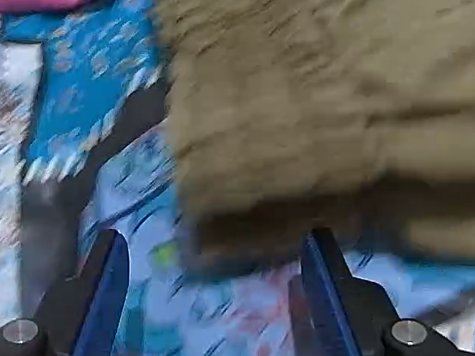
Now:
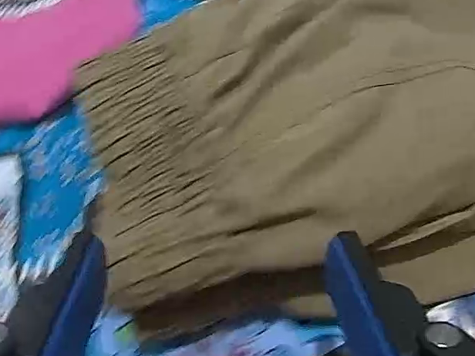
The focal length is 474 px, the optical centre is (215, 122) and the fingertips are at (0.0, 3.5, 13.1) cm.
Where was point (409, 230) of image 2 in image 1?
out of view
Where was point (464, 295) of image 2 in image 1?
out of view
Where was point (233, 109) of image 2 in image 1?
out of view
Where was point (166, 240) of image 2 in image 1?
[274, 123]
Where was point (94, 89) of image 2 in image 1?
out of view
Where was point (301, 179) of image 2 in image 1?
[450, 71]
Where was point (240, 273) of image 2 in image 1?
[377, 174]
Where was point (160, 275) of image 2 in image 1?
[263, 168]
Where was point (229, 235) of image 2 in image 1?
[366, 122]
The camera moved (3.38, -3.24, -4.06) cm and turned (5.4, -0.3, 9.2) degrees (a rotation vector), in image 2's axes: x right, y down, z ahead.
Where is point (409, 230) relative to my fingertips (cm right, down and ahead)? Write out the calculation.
Match in image 1: out of view, so can't triangulate
Depth ≈ 15.9 cm
Right of the camera ≈ 7.0 cm
Down from the camera ≈ 3.9 cm
From the fingertips = (right, down, depth) - fingertips = (7.0, 3.9, 15.9) - (0.0, 3.5, 13.1) = (7.0, 0.4, 2.8) cm
Between the fingers? no
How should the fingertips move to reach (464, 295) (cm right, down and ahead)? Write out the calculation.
Match in image 1: out of view, so can't triangulate
Depth ≈ 14.8 cm
Right of the camera ≈ 9.1 cm
Down from the camera ≈ 6.3 cm
From the fingertips = (right, down, depth) - fingertips = (9.1, 6.3, 14.8) - (0.0, 3.5, 13.1) = (9.1, 2.8, 1.7) cm
Between the fingers? no
